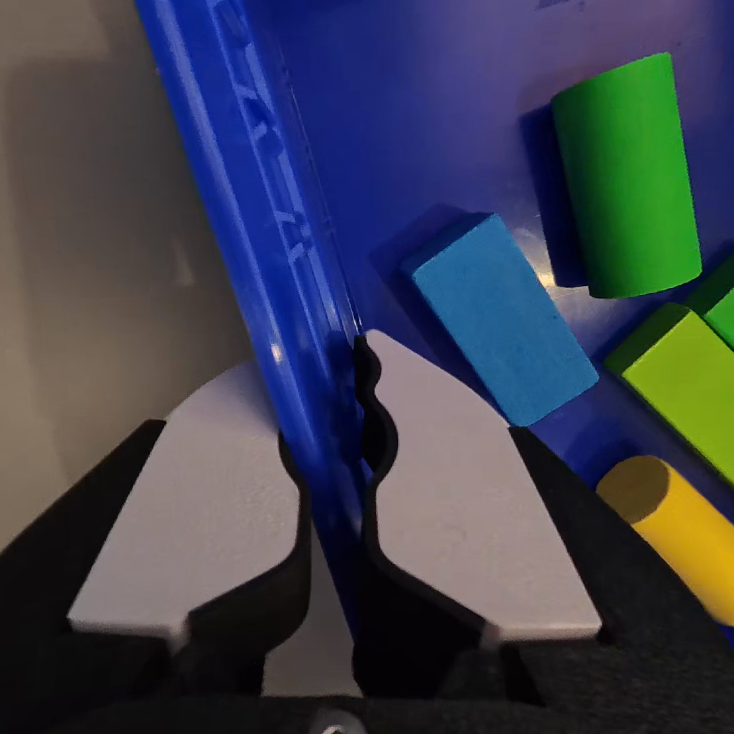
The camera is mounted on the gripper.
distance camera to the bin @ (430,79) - 16.6 centimeters
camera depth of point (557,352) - 16.0 centimeters
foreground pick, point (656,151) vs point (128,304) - point (656,151)
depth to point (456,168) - 17.3 centimeters
